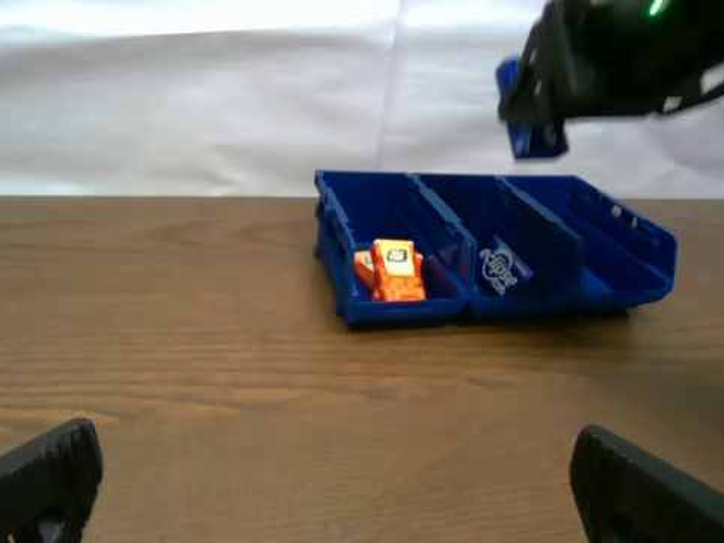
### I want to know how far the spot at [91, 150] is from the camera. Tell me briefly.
About 53.3 centimetres.

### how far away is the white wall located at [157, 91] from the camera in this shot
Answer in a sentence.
The camera is 51.9 centimetres from the white wall located at [157, 91].

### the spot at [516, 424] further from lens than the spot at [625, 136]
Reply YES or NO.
NO

